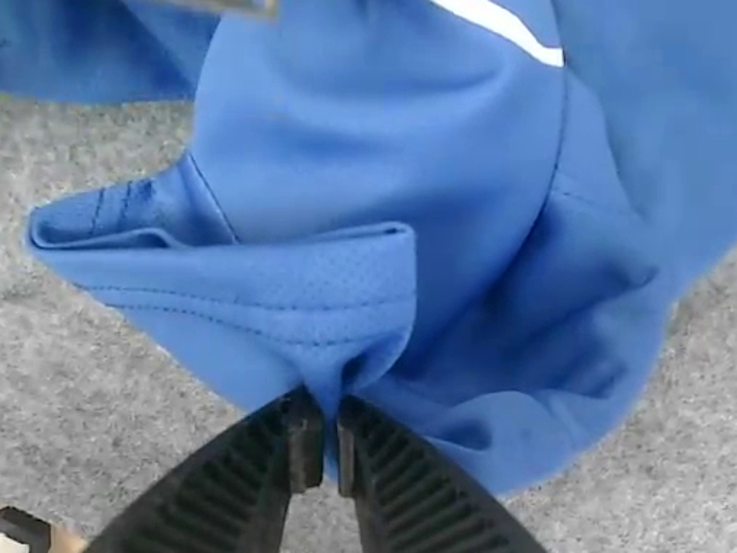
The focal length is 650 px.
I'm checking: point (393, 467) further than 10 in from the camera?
No
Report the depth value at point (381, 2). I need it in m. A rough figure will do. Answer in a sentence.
From where the picture was taken, point (381, 2) is about 0.15 m away.
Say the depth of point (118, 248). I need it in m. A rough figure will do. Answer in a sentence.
The distance between the lens and point (118, 248) is 0.13 m.
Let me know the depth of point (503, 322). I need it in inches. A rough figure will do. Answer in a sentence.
The camera is separated from point (503, 322) by 7 in.
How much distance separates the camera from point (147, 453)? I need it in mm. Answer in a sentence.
Along the camera's viewing axis, point (147, 453) is 191 mm out.
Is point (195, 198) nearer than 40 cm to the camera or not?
Yes
